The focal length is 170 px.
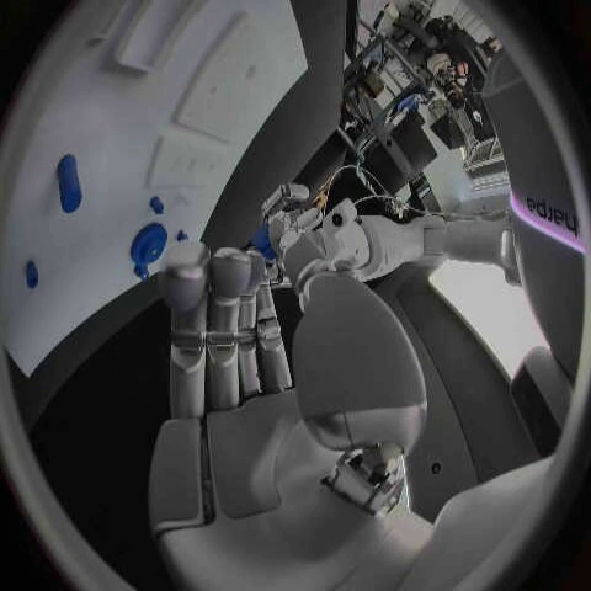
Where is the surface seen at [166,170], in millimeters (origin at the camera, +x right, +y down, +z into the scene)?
(-137, -110, 134)

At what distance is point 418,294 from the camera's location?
1745mm

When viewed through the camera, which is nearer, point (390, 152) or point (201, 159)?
point (201, 159)

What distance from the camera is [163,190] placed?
153 millimetres

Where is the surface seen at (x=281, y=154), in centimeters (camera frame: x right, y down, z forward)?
(-2.3, -28.1, 36.1)

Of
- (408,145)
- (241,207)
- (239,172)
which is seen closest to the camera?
(239,172)

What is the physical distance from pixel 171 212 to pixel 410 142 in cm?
122.6

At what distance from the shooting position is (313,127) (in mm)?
362

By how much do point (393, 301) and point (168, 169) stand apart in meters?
2.494

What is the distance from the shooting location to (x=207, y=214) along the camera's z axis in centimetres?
29.0

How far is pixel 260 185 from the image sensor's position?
16.05 inches

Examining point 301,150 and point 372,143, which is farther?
point 372,143

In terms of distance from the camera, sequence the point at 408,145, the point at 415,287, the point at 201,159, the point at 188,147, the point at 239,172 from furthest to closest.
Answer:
the point at 415,287 → the point at 408,145 → the point at 239,172 → the point at 201,159 → the point at 188,147

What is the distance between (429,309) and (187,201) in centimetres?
217.2

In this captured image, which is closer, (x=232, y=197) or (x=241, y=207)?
(x=232, y=197)

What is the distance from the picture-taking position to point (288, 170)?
489 mm

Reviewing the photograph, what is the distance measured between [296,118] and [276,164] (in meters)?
0.120

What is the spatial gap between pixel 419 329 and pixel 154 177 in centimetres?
211.7

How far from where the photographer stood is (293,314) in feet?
4.341

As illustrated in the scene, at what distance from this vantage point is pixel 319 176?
120.0 centimetres

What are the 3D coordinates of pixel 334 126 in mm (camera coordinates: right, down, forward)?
(152, -465, 449)

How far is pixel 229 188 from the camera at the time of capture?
296 millimetres

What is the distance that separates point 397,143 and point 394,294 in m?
1.764
